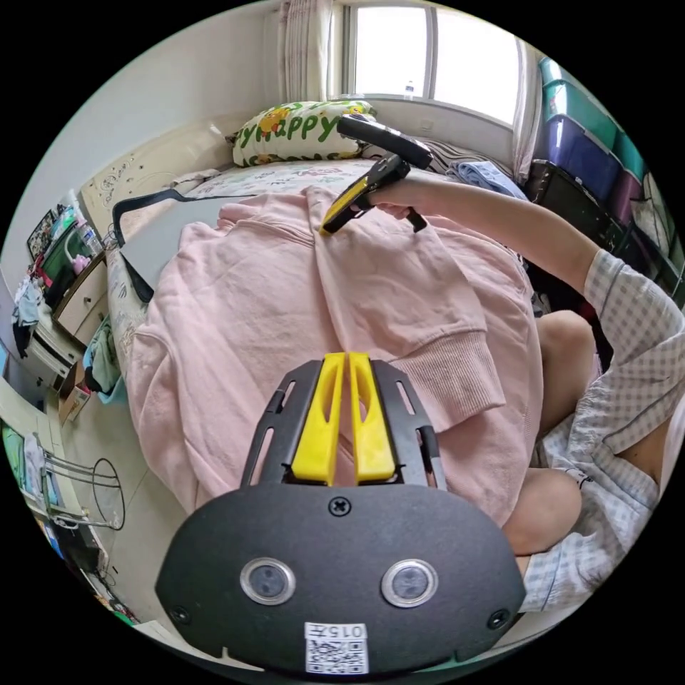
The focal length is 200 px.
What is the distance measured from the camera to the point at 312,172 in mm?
711

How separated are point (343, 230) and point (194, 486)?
427 mm

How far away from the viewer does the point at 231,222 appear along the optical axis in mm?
375

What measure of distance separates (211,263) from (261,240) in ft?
0.341

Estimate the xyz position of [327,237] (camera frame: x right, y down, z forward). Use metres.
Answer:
(-0.030, -0.189, 0.309)

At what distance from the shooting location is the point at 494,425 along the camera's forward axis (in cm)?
16.2

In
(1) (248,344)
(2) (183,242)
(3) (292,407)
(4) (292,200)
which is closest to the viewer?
(3) (292,407)

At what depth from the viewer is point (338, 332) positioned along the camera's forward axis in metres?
0.215

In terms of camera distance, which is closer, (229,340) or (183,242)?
(229,340)

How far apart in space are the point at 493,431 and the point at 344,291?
236 mm

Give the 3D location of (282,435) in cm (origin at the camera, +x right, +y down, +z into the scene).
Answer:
(-2.4, 3.3, 7.1)

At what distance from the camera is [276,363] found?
20.5cm

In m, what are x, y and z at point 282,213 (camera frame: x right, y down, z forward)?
(-0.143, -0.307, 0.382)

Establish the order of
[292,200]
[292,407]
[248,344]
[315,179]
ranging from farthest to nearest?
[315,179] > [292,200] > [248,344] > [292,407]

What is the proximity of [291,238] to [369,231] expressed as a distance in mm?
138

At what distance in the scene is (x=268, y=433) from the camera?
0.073m

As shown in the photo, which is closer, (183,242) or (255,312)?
(255,312)

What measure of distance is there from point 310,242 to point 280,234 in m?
0.062

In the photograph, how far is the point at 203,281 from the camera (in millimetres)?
285

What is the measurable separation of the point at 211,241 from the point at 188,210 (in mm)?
661

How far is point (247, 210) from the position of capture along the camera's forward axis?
378mm

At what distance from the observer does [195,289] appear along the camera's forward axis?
27.7 cm

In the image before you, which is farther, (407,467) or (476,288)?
(476,288)
